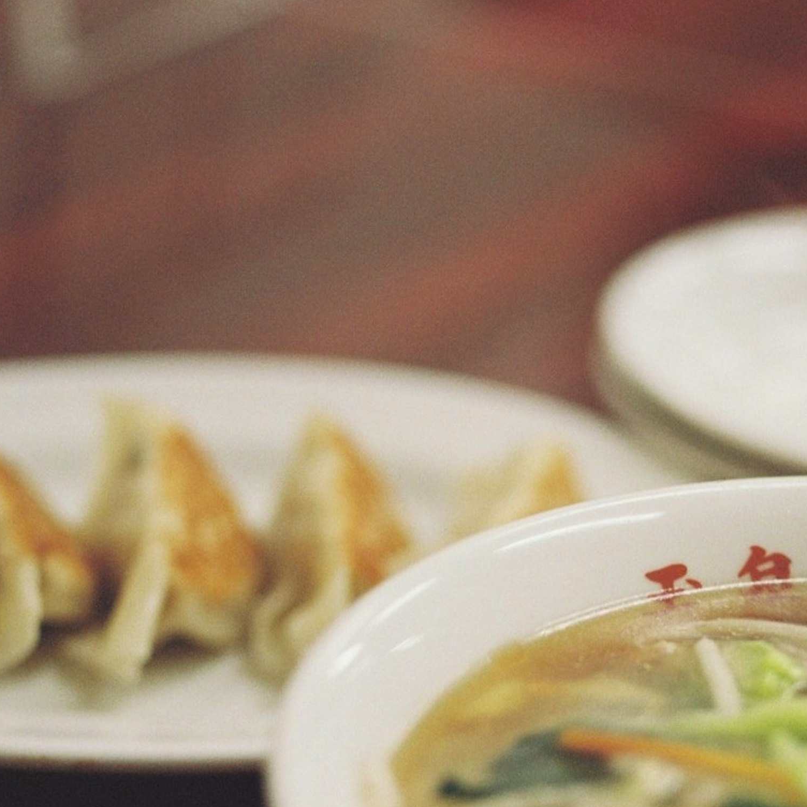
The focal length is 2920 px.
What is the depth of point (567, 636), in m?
0.436
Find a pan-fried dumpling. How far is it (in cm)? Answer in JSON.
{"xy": [164, 546], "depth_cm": 58.0}
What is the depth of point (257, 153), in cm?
87.0
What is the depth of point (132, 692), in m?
0.572
